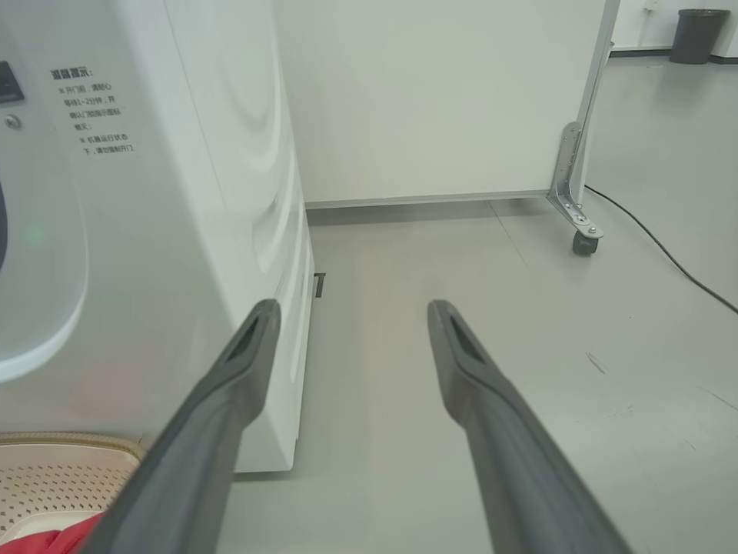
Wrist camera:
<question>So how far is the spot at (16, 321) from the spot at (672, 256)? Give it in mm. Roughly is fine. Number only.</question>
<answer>1015</answer>
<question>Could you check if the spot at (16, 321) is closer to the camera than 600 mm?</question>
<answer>yes</answer>
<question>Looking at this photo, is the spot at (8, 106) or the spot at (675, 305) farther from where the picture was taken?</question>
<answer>spot at (675, 305)</answer>
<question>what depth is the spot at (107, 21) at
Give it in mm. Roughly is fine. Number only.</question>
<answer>155</answer>
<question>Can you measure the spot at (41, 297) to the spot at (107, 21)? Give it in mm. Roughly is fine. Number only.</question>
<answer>214</answer>
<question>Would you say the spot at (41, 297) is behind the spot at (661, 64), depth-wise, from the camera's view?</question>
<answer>no</answer>
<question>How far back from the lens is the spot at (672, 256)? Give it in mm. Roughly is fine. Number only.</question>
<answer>777</answer>
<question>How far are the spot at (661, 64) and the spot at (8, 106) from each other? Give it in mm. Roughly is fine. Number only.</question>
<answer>2900</answer>
